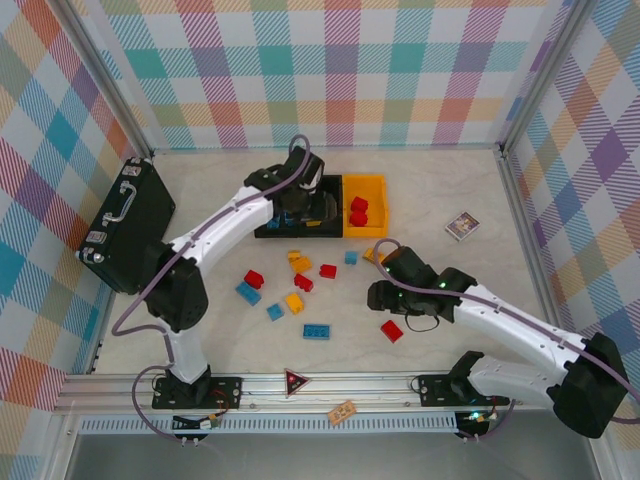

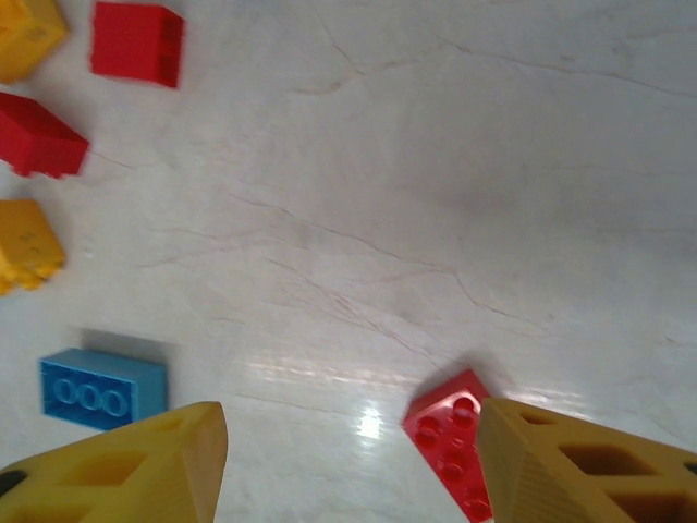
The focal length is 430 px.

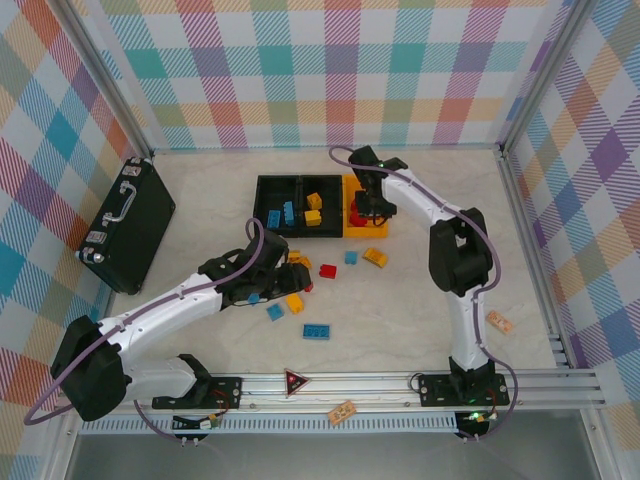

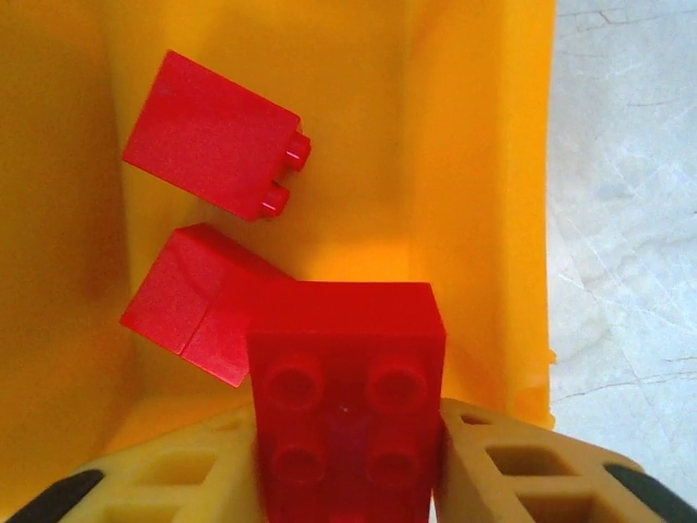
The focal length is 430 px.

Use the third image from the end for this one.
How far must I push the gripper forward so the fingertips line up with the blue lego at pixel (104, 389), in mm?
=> 95
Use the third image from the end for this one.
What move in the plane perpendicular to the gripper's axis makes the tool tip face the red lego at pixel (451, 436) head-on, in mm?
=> right: 39 / down: 57
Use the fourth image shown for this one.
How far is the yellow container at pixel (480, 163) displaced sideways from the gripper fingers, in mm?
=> right: 29
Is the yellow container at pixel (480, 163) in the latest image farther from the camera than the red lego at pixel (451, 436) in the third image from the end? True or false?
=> false
